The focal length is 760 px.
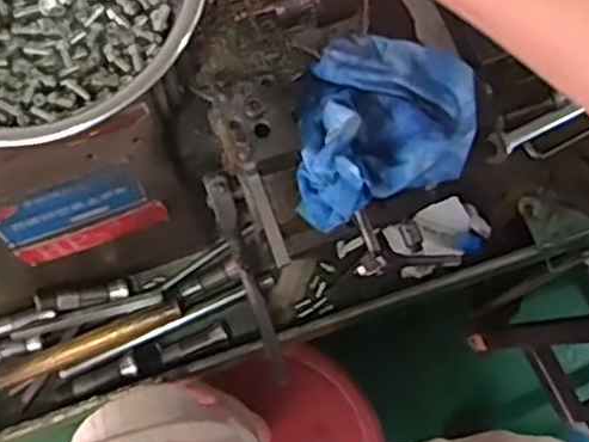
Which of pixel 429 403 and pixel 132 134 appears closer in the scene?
pixel 132 134

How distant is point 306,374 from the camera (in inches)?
37.39

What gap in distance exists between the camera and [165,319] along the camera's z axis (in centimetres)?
62.8

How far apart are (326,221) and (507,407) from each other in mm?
918

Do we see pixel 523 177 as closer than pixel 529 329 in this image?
Yes

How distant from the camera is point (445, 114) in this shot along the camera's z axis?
1.503 feet

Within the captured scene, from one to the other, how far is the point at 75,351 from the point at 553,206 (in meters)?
0.419

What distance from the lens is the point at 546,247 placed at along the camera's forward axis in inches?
24.97

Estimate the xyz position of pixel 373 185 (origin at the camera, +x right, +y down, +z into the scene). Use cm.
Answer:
(4.6, -2.1, 44.8)

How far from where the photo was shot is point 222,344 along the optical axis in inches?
24.88

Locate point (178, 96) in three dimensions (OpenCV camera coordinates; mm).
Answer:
(-72, -77, 469)

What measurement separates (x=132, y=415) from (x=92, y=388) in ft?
0.390

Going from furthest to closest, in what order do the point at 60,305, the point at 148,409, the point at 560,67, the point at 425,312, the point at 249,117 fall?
the point at 425,312 → the point at 60,305 → the point at 148,409 → the point at 249,117 → the point at 560,67

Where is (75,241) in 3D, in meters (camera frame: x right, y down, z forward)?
(-0.159, 0.015, 0.547)

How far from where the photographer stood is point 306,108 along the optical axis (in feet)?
1.514

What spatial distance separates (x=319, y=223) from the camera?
1.477 feet

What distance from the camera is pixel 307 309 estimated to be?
2.147 feet

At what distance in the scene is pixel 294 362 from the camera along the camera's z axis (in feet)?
3.140

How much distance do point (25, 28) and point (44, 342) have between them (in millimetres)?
326

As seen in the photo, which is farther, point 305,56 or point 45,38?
point 305,56

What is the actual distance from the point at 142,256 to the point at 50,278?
78 mm

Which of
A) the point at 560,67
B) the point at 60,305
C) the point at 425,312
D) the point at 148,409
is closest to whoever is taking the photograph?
the point at 560,67

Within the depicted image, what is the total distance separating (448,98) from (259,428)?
56.8 centimetres
